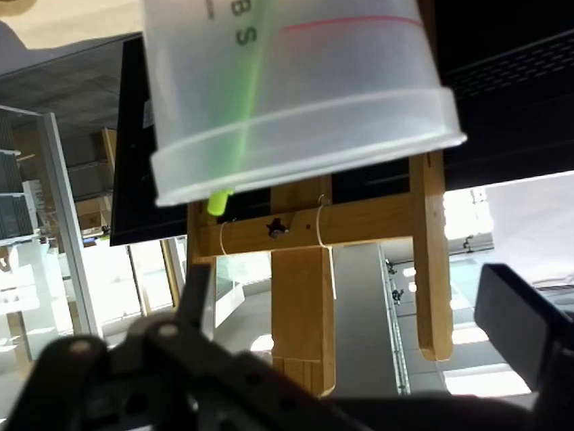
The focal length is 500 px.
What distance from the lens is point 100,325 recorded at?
4.710 metres

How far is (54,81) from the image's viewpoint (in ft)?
11.053

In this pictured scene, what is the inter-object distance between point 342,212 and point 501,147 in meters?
0.238

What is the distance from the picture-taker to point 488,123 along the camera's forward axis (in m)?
0.694

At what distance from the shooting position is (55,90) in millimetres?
3638

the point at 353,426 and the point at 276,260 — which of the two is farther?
the point at 276,260

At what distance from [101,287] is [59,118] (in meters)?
1.841

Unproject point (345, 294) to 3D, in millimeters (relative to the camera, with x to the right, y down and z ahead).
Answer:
(603, 834, 5257)

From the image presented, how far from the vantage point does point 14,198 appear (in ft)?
12.838

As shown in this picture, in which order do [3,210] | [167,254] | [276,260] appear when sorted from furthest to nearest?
[167,254] → [3,210] → [276,260]

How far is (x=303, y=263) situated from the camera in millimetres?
851

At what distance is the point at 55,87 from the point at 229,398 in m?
3.971

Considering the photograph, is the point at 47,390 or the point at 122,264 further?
the point at 122,264

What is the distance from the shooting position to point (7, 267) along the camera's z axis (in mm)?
4092

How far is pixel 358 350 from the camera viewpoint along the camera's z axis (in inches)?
197.26

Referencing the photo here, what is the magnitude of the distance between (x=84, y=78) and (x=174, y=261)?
350.9 centimetres

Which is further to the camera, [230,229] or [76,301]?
[76,301]

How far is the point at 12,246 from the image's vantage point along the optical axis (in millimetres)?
4192

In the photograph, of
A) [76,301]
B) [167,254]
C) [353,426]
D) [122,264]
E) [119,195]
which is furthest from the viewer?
[167,254]

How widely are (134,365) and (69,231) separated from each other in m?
4.876

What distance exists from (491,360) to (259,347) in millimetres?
2582

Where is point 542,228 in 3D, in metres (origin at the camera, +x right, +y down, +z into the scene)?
(1.614, 0.084, 3.284)

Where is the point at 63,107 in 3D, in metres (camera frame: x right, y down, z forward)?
(-1.969, -0.949, 4.264)
